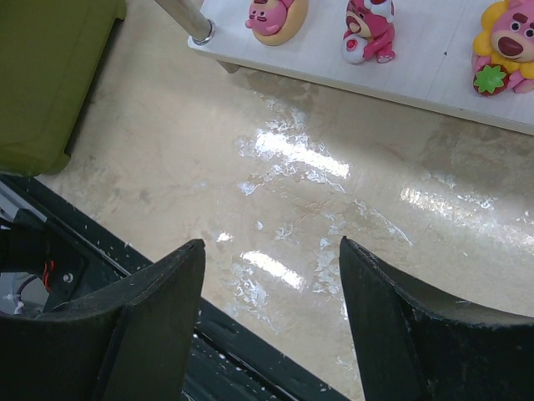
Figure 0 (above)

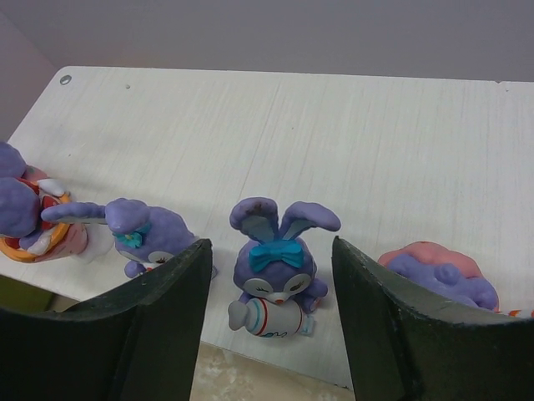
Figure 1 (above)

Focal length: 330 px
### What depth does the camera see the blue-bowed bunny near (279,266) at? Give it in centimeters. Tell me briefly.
Somewhere near 13.2 cm.

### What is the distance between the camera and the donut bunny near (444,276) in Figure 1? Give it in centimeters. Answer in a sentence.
I'd say 13.1 cm.

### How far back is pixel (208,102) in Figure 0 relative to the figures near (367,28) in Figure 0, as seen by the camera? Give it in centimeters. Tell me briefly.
About 18.9 cm further away.

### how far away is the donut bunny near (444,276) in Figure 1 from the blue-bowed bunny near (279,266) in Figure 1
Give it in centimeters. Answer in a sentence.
It comes to 6.6 cm.

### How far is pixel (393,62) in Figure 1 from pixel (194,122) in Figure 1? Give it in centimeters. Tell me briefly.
Looks like 37.6 cm.

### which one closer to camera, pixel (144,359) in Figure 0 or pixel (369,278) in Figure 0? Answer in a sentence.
The nearer one is pixel (144,359) in Figure 0.

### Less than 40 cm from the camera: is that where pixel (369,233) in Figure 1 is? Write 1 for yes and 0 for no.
1

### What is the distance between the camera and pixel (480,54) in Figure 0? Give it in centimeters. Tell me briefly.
Roughly 22.1 cm from the viewpoint.

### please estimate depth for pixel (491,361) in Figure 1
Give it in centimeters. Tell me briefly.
Around 4.6 cm.

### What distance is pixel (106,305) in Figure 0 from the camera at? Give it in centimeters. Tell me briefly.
7.3 cm, roughly.

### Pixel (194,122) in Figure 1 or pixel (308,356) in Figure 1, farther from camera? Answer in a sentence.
Pixel (194,122) in Figure 1 is further.

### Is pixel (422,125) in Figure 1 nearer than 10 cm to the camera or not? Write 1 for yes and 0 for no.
0

